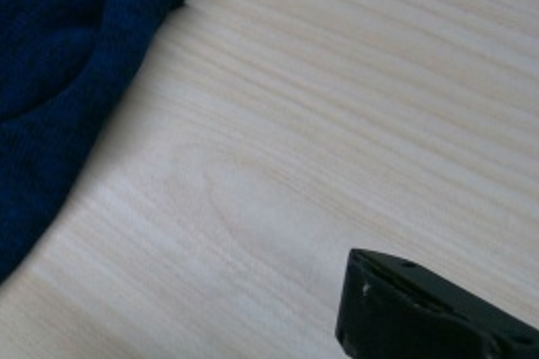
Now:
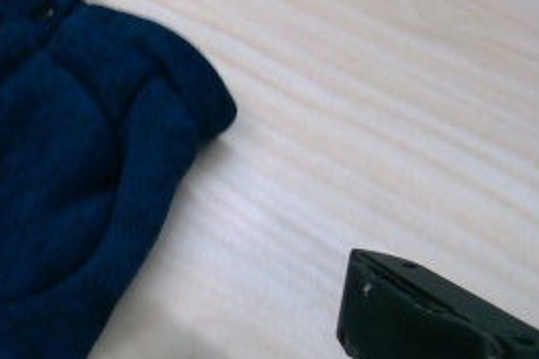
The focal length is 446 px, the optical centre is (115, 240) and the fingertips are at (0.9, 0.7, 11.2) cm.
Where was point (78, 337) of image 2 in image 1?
[70, 146]
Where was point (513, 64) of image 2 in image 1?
out of view
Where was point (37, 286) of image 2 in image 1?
[30, 101]
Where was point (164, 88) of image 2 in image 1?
out of view
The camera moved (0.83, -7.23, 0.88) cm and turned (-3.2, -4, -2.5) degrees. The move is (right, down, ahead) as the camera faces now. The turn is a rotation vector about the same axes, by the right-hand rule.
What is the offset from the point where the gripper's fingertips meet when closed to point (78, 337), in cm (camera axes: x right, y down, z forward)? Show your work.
Same point in image 1: (70, 146)
Lens distortion: small
Without the rotation = (70, 146) rotated by (3.2, 4, 2.5) degrees = (106, 119)
Shift in y = 119 - 337 = -218 px
Pixels from centre = 119 - 240 = -121 px
Depth = (focal length * move down - pixels from centre * move ahead) / shift = (446 * (-7.23) - (-121) * 0.88) / (-218) = (-3224.58 - (-106.48)) / (-218) = -3118.1 / (-218) = 14.3 cm
Right of the camera = (x - centre x) * depth / focal length = (78 - 115) * 14.3 / 446 = -1.2 cm
Down from the camera = (y - centre y) * depth / focal length = (337 - 240) * 14.3 / 446 = 3.1 cm
From the fingertips = (right, down, depth) - fingertips = (-1.2, 3.1, 14.3) - (0.9, 0.7, 11.2) = (-2.1, 2.4, 3.1) cm
If I closed now, would that point be between the fingertips? no
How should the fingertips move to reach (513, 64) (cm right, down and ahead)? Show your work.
Same point in image 1: out of view, so can't triangulate
Depth ~ 17.3 cm
Right of the camera ~ 15.6 cm
Down from the camera ~ -6.9 cm
From the fingertips = (right, down, depth) - fingertips = (15.6, -6.9, 17.3) - (0.9, 0.7, 11.2) = (14.7, -7.6, 6.1) cm
If I closed now, would that point be between the fingertips? no
